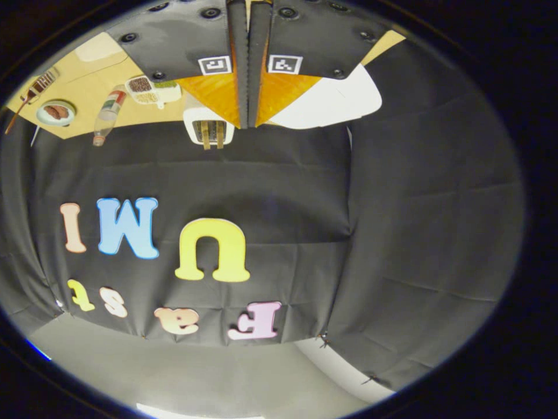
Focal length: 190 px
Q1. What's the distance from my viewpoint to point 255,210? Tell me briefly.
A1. Somewhere near 0.806m.

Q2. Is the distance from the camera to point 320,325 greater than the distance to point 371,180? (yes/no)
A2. yes

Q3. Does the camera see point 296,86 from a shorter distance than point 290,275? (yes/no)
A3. yes

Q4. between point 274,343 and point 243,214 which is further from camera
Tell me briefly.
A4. Looks like point 274,343.

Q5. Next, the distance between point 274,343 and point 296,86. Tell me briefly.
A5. Estimated: 1.417m.

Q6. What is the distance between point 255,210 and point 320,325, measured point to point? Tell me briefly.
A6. Straight line: 1.001m.

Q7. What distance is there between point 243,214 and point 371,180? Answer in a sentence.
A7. It comes to 0.631m.

